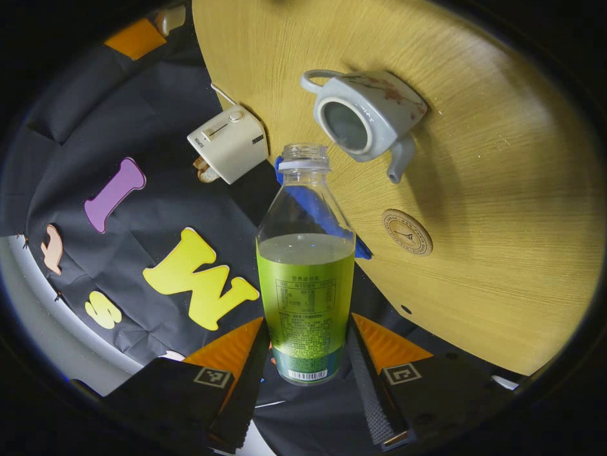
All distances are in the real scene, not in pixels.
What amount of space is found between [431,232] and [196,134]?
46.3 cm

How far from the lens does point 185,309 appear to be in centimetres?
57.2

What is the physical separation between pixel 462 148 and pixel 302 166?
0.423ft

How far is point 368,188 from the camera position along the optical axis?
28.5 centimetres

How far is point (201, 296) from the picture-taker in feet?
1.886

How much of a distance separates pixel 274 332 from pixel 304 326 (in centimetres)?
2.5

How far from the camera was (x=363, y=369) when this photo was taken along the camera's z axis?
74 mm

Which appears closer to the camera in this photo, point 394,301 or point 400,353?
point 400,353

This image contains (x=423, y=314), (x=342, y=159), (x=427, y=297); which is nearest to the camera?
(x=342, y=159)

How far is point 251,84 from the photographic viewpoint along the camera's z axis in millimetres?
277

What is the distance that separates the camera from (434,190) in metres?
0.179

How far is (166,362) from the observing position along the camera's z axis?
2.30 inches

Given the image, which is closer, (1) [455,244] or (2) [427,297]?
(1) [455,244]

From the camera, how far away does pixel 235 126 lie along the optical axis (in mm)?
362

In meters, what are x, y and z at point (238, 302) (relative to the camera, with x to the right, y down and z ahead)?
(-0.206, 0.267, 0.593)

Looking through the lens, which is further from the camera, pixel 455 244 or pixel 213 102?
pixel 213 102

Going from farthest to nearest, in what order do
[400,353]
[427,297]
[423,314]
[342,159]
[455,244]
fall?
[423,314], [427,297], [342,159], [455,244], [400,353]

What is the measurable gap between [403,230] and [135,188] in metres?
0.754

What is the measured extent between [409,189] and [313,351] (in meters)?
0.208

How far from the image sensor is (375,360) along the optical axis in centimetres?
7.6

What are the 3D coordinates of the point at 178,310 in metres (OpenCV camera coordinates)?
(-0.439, 0.324, 0.570)

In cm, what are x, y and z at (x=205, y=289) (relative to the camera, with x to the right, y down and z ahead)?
(-31.2, 21.7, 57.5)

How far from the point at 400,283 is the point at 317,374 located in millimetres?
429
